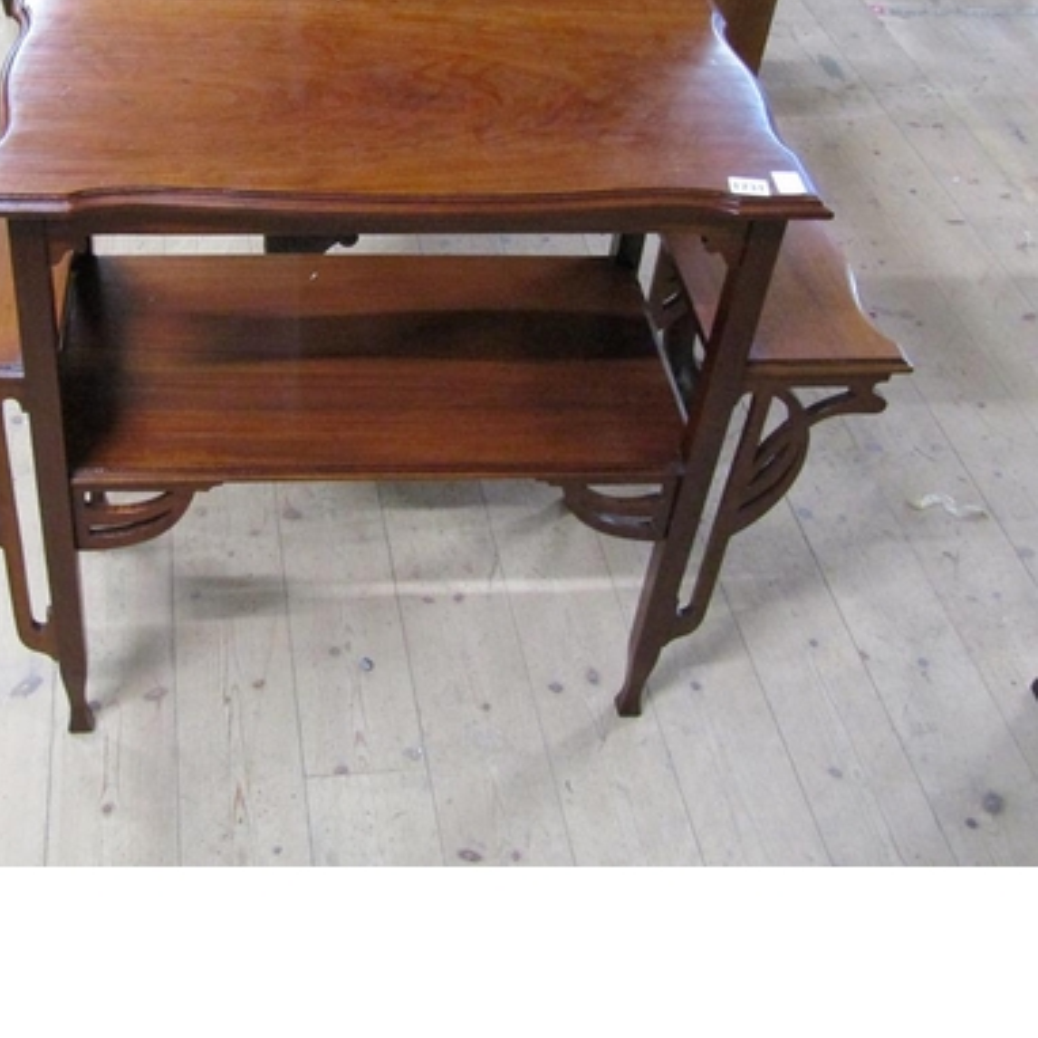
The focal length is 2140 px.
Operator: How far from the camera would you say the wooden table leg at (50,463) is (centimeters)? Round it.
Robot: about 188 cm
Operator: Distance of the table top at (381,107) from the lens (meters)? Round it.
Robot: about 1.81 m
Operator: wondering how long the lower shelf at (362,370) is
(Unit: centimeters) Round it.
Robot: about 57 cm
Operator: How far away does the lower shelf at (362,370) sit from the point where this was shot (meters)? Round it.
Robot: about 2.01 m
